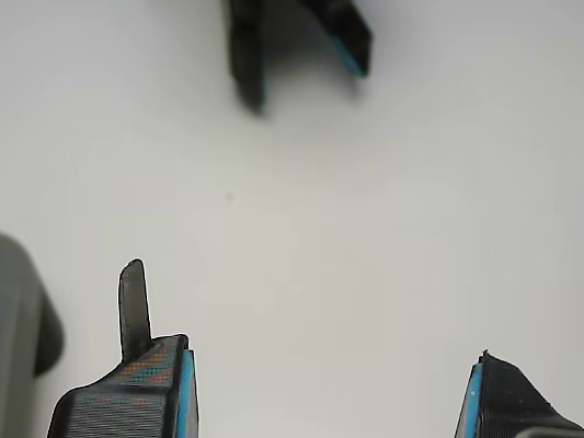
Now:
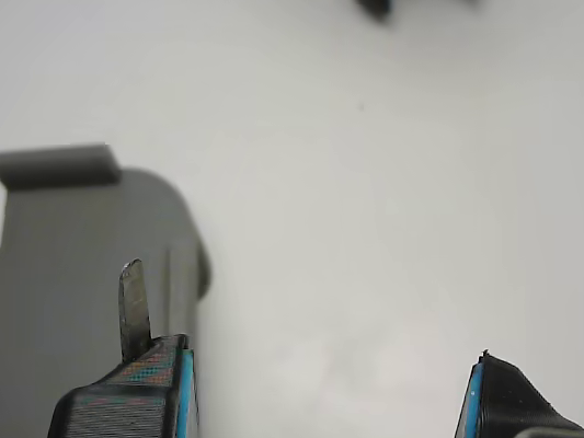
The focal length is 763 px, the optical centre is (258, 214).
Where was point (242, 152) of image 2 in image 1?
[106, 234]
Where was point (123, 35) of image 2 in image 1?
[11, 122]
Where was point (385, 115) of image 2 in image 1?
[249, 202]
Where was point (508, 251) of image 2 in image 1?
[369, 334]
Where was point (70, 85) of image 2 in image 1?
out of view
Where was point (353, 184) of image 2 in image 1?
[210, 266]
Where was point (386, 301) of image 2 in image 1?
[234, 380]
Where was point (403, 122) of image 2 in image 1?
[268, 208]
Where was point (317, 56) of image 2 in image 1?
[189, 146]
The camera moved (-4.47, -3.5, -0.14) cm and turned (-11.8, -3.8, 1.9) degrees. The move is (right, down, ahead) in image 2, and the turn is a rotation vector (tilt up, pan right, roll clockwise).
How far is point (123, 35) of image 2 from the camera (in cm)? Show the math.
Match in image 1: (11, 122)
Lens distortion: too large to triangulate
Depth by eye ≈ 41.8 cm
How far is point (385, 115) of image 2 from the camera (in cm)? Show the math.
Match in image 1: (249, 202)
Lens distortion: small
Without the rotation = (249, 202) rotated by (11.8, 3.8, -1.9) degrees = (297, 41)
Parallax in x = 297 − 385 = -88 px
Pixels from centre = 297 − 258 = 39 px
Depth = (focal length × move right − pixels from centre × move ahead) ÷ parallax = (763 × (-4.47) − 39 × (-0.14)) ÷ (-88) = (-3410.61 − (-5.46)) ÷ (-88) = -3405.15 ÷ (-88) = 38.7 cm
